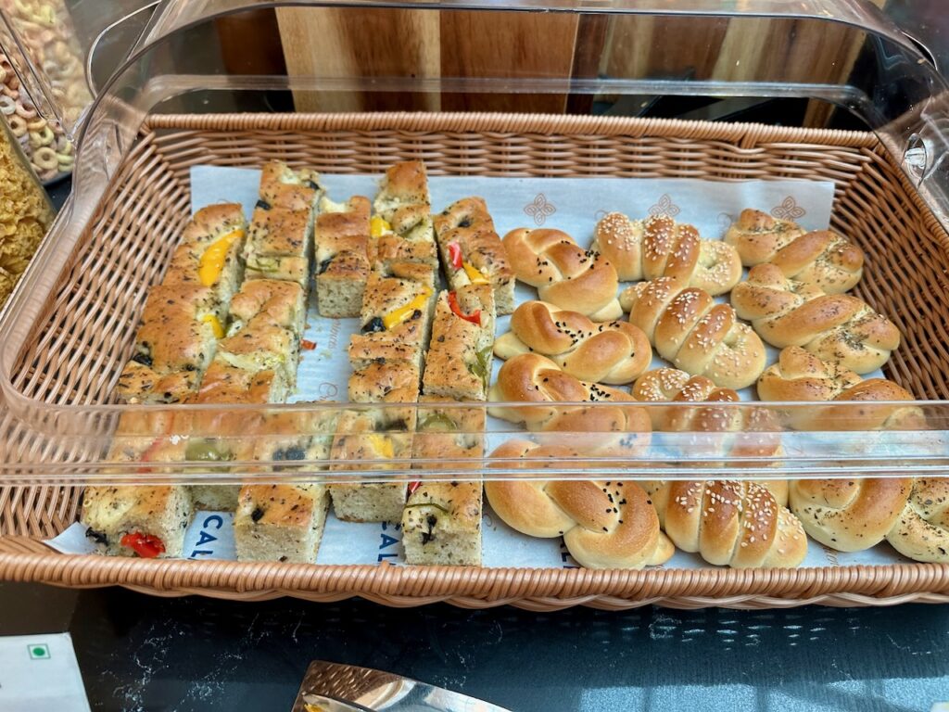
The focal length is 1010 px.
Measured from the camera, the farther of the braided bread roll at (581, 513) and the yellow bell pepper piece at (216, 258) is the yellow bell pepper piece.
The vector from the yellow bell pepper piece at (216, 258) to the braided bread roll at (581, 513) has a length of 292 mm.
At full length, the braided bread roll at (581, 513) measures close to 106 mm.
